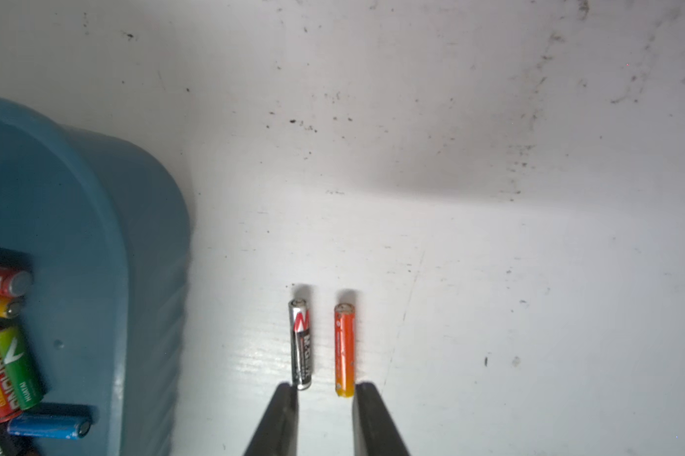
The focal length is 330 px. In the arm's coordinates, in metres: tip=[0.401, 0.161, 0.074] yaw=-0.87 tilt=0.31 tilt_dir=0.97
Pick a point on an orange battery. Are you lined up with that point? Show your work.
Orange battery: at (344, 314)
Spot straight below the gripper: (331, 299)
Gap right in the picture ≈ 0.007 m
Gap up in the picture ≈ -0.004 m
Picture right, in the arm's axes = (cos(yaw), sin(yaw)) = (cos(-0.87), sin(-0.87)) = (0.645, -0.764)
Picture up, in the arm's axes = (-sin(yaw), cos(yaw)) = (0.764, 0.645)
Move = gap right * picture right + gap up * picture up = 0.007 * (0.645, -0.764) + (-0.004) * (0.764, 0.645) = (0.001, -0.008) m
New position = tip + move = (0.401, 0.161) + (0.001, -0.008) = (0.402, 0.153) m
Distance to move = sqrt(0.001^2 + (-0.008)^2) = 0.008 m
Lined up (within 0.02 m)? 0.008 < 0.02, so yes
